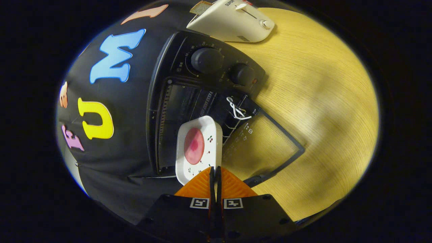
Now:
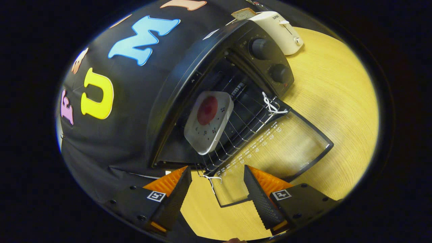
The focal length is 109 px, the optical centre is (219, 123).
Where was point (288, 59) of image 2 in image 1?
[259, 47]
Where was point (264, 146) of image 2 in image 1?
[240, 146]
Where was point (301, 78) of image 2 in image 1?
[276, 69]
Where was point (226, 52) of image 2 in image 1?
[169, 81]
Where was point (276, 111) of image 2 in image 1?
[241, 117]
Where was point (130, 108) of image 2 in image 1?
[128, 121]
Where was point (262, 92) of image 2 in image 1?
[227, 98]
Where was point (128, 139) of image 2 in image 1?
[135, 148]
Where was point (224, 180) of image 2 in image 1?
hidden
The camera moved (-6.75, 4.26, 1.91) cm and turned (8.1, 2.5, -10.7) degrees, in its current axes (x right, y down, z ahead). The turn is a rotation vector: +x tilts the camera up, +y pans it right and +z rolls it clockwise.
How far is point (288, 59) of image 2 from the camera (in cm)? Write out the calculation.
Same point in image 1: (259, 47)
Lens distortion: too large to triangulate
Depth by eye ≈ 22.6 cm
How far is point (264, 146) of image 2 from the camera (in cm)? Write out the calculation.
Same point in image 1: (240, 146)
Lens distortion: too large to triangulate
Depth by eye ≈ 21.3 cm
